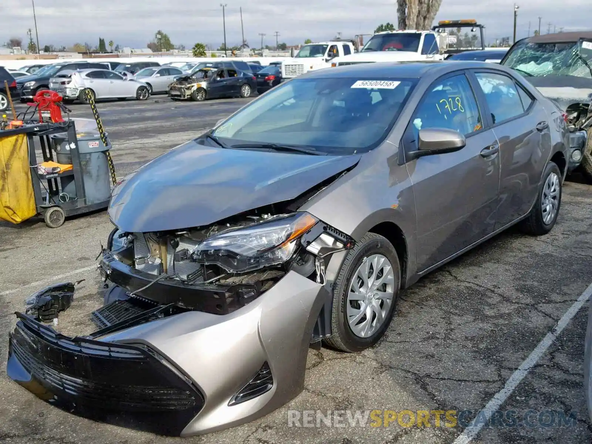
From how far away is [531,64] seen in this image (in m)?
9.51

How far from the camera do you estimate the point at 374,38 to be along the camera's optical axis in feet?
60.7

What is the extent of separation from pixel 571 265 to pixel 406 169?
218cm

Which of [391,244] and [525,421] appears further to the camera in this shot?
[391,244]

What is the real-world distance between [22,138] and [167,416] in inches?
181

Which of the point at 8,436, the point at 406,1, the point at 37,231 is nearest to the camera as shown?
the point at 8,436

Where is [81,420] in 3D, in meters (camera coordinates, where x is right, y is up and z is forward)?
(-1.08, -1.00, 3.12)

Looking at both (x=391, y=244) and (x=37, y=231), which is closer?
(x=391, y=244)

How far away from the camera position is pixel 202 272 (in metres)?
3.05

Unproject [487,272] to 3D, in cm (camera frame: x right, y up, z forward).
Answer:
(156, -41, 504)

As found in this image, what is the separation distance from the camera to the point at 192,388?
2725 millimetres

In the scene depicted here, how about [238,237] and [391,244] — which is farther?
[391,244]

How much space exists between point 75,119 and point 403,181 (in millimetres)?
4829

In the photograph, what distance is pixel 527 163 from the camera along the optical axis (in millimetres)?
5133

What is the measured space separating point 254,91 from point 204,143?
85.2 feet

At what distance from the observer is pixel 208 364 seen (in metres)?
2.74

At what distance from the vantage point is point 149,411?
109 inches

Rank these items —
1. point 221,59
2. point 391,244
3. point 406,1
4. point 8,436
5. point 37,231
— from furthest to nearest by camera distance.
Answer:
point 221,59, point 406,1, point 37,231, point 391,244, point 8,436

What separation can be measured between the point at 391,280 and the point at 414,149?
854 mm

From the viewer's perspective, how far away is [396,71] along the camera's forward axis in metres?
4.52

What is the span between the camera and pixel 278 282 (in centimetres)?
298

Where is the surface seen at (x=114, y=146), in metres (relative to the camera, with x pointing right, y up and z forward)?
(-3.69, 1.54, 12.59)

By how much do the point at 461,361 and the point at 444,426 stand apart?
26.7 inches
